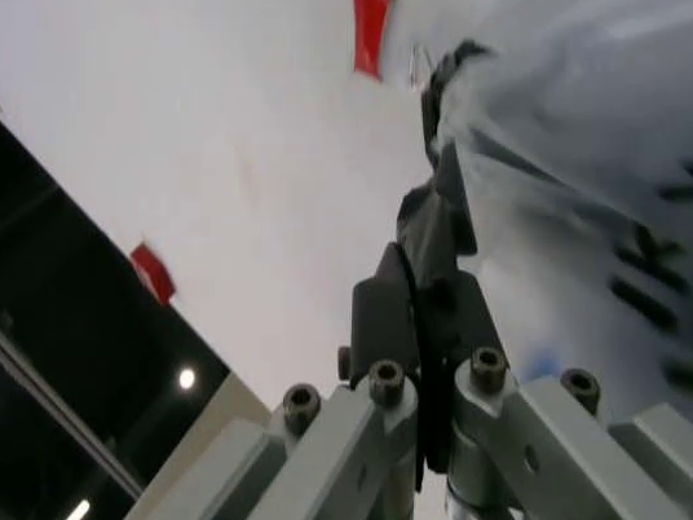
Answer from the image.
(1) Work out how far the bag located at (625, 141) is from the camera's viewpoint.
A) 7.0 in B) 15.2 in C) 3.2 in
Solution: A)
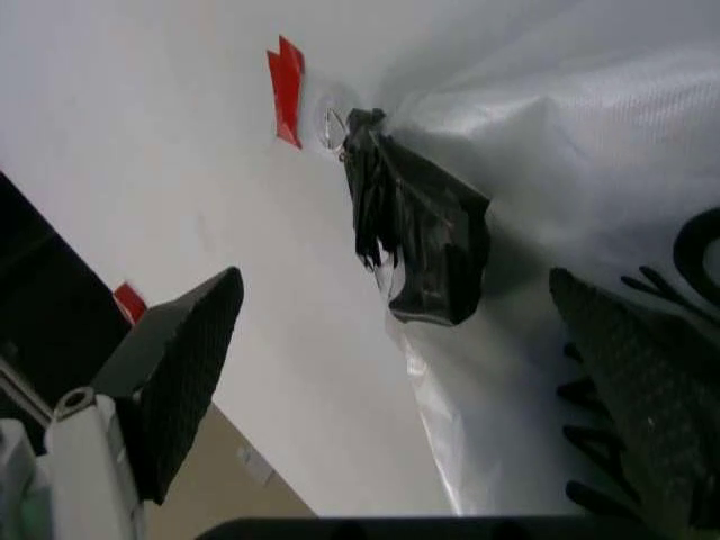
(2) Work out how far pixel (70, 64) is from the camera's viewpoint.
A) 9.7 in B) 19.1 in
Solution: B)
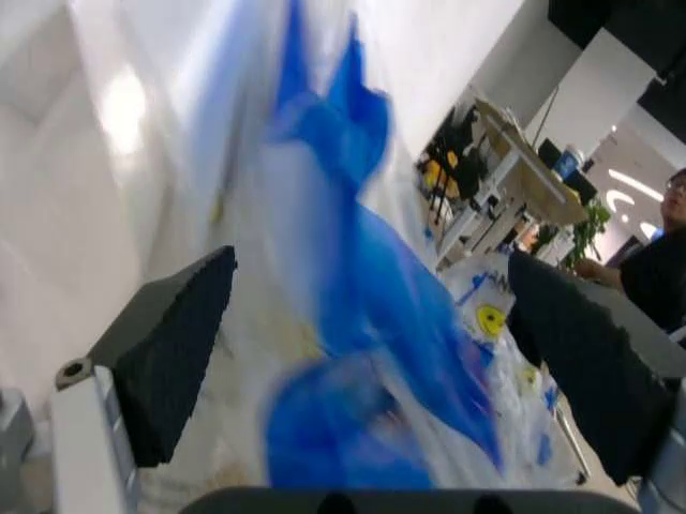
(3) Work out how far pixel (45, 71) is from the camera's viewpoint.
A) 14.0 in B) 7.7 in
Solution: B)
